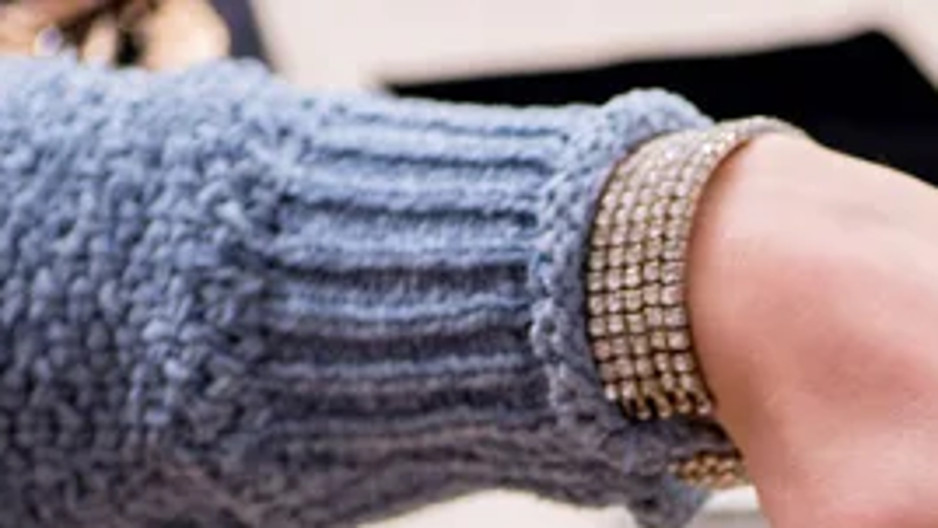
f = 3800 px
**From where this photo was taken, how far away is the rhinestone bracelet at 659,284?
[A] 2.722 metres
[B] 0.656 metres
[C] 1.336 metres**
[B] 0.656 metres

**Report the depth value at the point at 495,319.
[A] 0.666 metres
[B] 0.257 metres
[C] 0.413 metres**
[A] 0.666 metres

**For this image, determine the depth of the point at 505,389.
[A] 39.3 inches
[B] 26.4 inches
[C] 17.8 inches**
[B] 26.4 inches

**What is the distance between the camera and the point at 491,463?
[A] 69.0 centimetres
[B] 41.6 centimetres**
[A] 69.0 centimetres

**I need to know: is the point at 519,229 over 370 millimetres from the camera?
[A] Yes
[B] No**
[A] Yes

